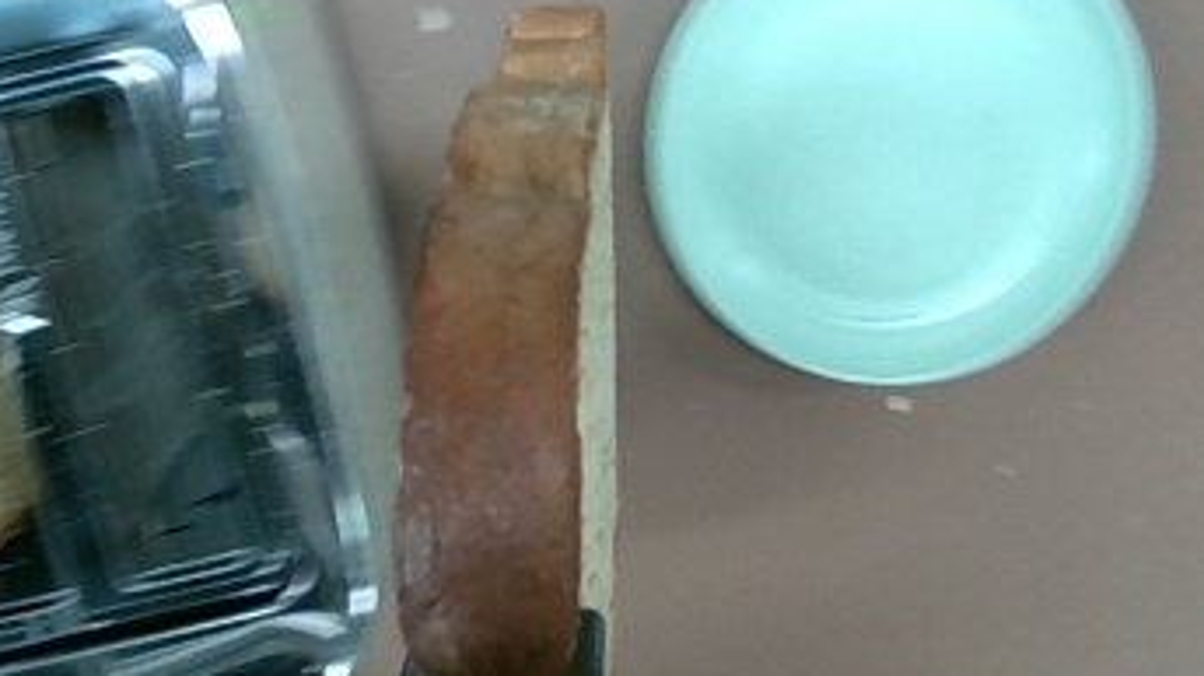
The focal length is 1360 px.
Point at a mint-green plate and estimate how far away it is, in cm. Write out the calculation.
Location: (904, 106)
Edges: (649, 136), (1153, 136)
Span in pixels = 1153 − 649 = 504 px
Real span ≈ 20.4 cm
Depth = focal length × real span / span in pixels = 1360 × 20.4 / 504 = 55.0 cm
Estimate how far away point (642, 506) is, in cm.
58.1
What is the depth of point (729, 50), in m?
0.537
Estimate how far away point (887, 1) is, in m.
0.542
